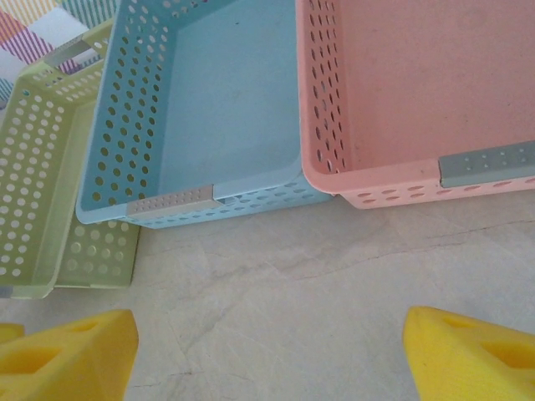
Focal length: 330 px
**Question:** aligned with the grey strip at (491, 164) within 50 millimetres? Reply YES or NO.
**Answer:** NO

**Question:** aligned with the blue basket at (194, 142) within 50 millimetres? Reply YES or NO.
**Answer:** NO

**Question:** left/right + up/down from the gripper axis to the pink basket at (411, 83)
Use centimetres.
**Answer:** Right: 11.1 centimetres; up: 4.3 centimetres

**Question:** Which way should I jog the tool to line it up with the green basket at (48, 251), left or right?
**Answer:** Left

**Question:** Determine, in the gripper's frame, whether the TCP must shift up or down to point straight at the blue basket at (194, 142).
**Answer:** Down

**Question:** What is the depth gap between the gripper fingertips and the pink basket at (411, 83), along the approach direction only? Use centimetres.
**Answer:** 19.6 centimetres

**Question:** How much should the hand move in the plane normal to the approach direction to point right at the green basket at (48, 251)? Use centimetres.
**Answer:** Left: 28.6 centimetres; down: 17.5 centimetres

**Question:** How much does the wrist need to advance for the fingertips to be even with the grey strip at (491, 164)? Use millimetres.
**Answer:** 62 millimetres

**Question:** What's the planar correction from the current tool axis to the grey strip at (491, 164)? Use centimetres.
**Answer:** Right: 9.3 centimetres; up: 2.6 centimetres

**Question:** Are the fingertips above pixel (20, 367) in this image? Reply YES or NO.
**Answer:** YES

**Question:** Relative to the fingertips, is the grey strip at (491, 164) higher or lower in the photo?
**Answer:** Higher

